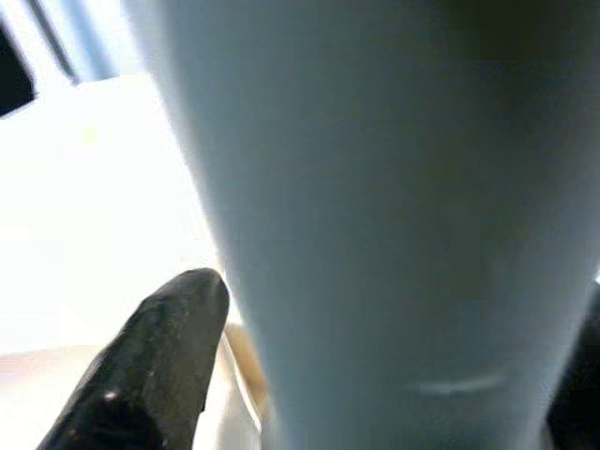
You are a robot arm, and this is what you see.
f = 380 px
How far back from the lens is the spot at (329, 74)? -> 0.062 m.
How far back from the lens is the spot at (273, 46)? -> 0.077 m.
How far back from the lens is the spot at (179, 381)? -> 0.067 m.
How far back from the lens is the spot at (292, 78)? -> 0.075 m.
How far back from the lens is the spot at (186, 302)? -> 0.075 m.
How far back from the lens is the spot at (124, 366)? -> 0.061 m.
